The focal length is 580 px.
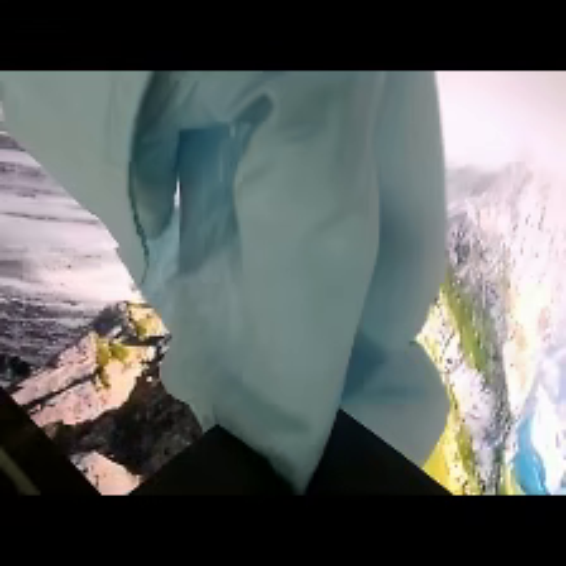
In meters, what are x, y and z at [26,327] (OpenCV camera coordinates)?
(-0.235, 0.013, 0.615)

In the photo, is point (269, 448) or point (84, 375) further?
point (84, 375)

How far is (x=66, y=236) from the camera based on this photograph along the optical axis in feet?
2.06

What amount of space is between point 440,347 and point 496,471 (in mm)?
121

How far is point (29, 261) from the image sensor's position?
2.058ft

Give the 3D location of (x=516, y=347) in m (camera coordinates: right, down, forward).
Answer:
(0.252, 0.031, 0.545)

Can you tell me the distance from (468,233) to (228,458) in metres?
0.52

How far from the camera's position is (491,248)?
1.875ft

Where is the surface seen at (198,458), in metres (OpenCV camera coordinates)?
(-0.010, 0.029, 0.118)

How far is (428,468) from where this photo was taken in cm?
53.0

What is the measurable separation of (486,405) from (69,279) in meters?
0.44

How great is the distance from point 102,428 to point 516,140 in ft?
1.68

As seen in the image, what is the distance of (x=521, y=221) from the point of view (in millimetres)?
575

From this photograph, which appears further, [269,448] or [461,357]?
[461,357]

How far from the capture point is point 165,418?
57.6 centimetres

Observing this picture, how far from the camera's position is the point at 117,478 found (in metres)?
0.57

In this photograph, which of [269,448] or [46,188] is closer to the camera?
[269,448]

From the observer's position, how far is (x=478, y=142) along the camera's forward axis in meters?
0.60

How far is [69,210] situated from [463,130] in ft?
1.41

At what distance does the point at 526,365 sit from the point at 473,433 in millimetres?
81

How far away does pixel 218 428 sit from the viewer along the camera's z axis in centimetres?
13.5
